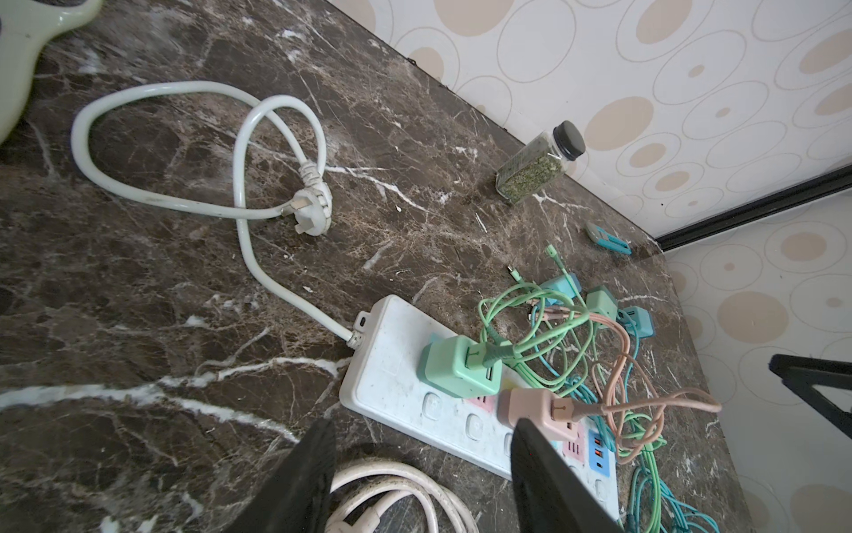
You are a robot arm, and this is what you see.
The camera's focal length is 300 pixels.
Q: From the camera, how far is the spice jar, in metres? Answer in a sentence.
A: The spice jar sits 0.361 m from the camera.
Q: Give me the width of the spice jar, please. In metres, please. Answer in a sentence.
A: In reality, the spice jar is 0.052 m wide.
